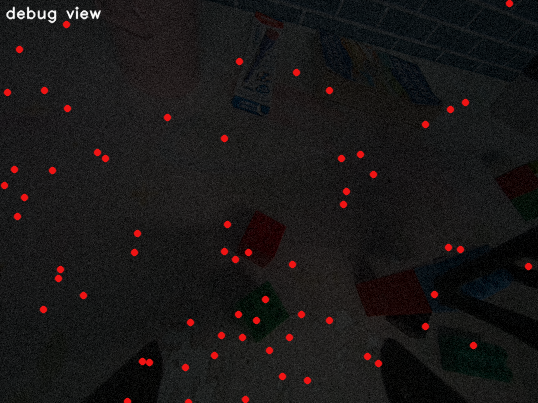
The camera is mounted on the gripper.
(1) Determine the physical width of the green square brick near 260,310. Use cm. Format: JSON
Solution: {"result_cm": 3.4}
